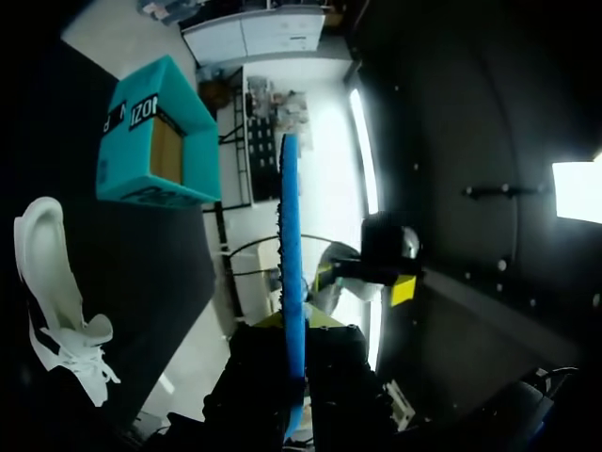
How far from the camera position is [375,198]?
8.924 feet

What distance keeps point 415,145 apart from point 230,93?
10.165 feet

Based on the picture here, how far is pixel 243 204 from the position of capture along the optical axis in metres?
2.898

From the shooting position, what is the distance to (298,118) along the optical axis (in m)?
2.918

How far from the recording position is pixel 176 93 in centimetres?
34.5

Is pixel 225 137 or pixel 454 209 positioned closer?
pixel 454 209

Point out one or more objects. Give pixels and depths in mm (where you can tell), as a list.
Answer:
- insole (290, 265): 62 mm
- shoe (52, 283)
- teal shoebox (155, 132): 407 mm

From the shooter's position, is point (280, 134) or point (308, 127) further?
point (308, 127)

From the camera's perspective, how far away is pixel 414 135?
2.481m

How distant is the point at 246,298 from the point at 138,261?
121.17 inches

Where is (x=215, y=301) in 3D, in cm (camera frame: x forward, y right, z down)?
(247.4, -120.4, 97.7)

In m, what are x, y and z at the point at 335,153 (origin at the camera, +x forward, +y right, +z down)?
(3.037, 0.542, -1.269)

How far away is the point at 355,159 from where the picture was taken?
3.096 metres

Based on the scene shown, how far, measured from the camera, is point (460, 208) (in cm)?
190.8

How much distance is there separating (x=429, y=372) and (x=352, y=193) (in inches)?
138.94

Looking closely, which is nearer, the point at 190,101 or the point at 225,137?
the point at 190,101

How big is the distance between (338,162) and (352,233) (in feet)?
3.868

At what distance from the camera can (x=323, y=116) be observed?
2.967m
